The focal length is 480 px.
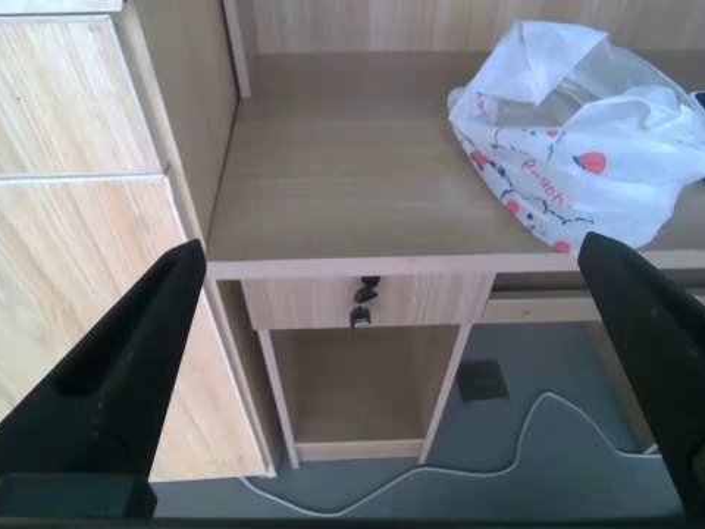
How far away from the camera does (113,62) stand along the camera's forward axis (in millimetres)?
340

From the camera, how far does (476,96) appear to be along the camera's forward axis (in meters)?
0.610

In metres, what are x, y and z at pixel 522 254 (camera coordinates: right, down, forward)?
(0.177, -0.009, 0.511)

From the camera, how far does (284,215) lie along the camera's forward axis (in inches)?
21.39

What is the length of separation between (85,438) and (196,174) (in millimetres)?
434

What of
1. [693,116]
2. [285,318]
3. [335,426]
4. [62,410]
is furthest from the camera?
[335,426]

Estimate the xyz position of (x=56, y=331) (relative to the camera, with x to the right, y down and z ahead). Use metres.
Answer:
(-0.348, 0.079, 0.561)

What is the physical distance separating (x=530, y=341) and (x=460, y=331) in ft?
2.085

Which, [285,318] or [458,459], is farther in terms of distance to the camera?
[458,459]

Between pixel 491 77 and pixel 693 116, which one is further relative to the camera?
pixel 491 77

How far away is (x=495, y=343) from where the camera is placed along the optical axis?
1.210m

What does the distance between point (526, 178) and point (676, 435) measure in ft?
1.495

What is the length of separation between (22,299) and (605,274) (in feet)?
1.892

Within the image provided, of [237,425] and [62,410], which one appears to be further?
[237,425]

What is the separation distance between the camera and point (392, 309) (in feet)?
1.923

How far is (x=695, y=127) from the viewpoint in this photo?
472mm

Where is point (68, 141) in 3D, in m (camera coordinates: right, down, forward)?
(-0.226, -0.097, 0.383)

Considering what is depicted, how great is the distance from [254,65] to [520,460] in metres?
0.939

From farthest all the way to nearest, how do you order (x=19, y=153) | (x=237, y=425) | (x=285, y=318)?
(x=237, y=425), (x=285, y=318), (x=19, y=153)

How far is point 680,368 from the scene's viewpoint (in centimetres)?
9.0

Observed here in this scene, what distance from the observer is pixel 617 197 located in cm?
46.2

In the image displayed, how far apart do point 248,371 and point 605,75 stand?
0.612m

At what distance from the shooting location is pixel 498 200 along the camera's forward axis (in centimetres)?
56.4
